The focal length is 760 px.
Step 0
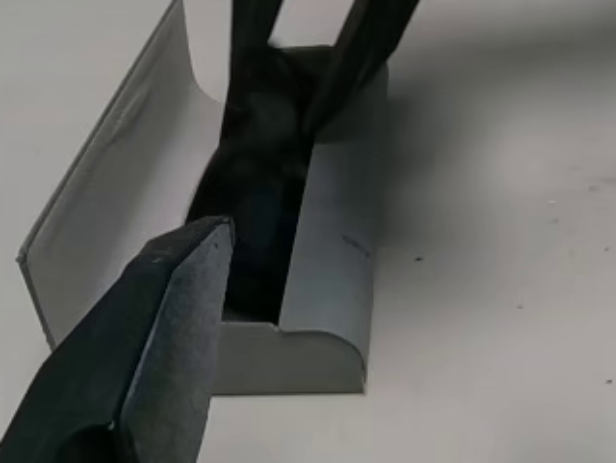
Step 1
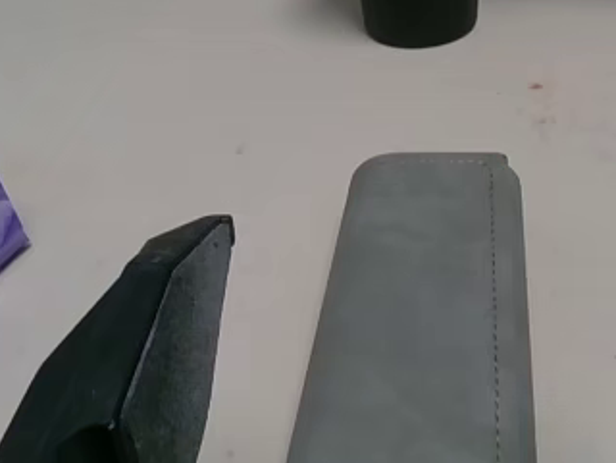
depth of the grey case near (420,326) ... 20.0 cm
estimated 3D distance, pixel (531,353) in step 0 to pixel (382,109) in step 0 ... 11.1 cm
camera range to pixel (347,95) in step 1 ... 34.8 cm
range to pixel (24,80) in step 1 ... 40.7 cm
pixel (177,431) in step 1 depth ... 9.6 cm
